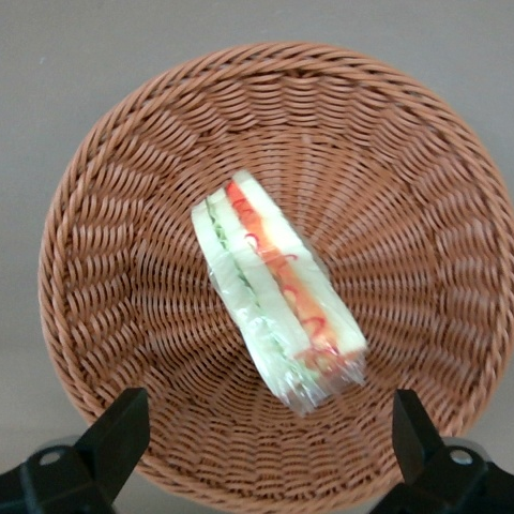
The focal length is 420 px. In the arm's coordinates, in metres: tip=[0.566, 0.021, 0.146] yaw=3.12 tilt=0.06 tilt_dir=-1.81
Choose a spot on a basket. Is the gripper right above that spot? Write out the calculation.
Basket: at (379, 174)
Where the gripper would land: (275, 381)
Error right in the image ≈ 0.068 m
Error up in the image ≈ 0.098 m
Image right, in the arm's axes = (cos(yaw), sin(yaw)) = (cos(3.12), sin(3.12)) = (-1.000, 0.022)
Image up, in the arm's axes = (-sin(yaw), cos(yaw)) = (-0.022, -1.000)
Move = error right * image right + error up * image up = 0.068 * (-1.000, 0.022) + 0.098 * (-0.022, -1.000) = (-0.070, -0.097) m
Target = tip + move = (0.566, 0.021) + (-0.070, -0.097) = (0.496, -0.076) m
Length of the move = sqrt((-0.070)^2 + (-0.097)^2) = 0.120 m
Lined up (within 0.02 m)? 0.120 >= 0.02, so no
